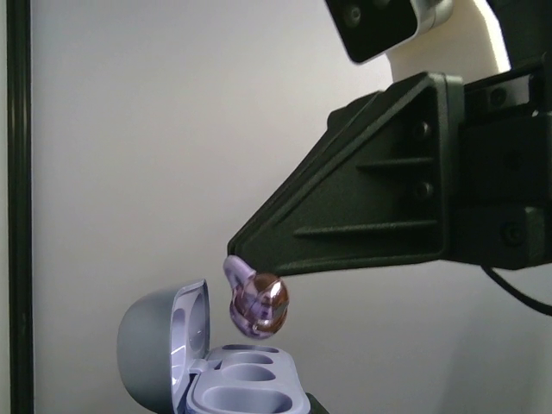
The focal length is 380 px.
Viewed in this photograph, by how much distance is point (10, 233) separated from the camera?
67.1cm

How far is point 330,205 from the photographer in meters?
0.129

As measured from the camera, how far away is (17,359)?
680 millimetres

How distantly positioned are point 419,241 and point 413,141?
3.6 cm

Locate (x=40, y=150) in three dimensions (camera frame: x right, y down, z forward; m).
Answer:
(-0.455, -0.109, 0.685)

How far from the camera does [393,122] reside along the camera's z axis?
0.135m

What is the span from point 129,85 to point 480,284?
67.6cm

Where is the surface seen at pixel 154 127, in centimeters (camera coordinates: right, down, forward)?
(-21.9, -14.3, 65.9)

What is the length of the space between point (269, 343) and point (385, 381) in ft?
0.643

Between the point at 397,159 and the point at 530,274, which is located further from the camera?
the point at 530,274

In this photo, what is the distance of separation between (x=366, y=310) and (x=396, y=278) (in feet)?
0.234

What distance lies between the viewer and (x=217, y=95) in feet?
2.118

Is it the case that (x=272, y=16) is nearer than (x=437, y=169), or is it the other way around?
(x=437, y=169)

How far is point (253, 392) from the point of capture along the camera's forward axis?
0.078m

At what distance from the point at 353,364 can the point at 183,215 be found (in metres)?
0.382

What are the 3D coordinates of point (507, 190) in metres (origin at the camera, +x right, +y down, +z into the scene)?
(0.073, -0.005, 0.125)

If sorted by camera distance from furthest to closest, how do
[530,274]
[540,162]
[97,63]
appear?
[97,63]
[530,274]
[540,162]

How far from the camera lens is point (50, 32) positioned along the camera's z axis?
0.676m

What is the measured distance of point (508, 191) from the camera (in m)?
0.124

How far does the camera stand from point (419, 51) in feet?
0.570

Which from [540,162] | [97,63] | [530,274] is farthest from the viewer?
[97,63]

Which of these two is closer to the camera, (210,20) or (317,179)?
(317,179)

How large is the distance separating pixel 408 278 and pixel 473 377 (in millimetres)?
183
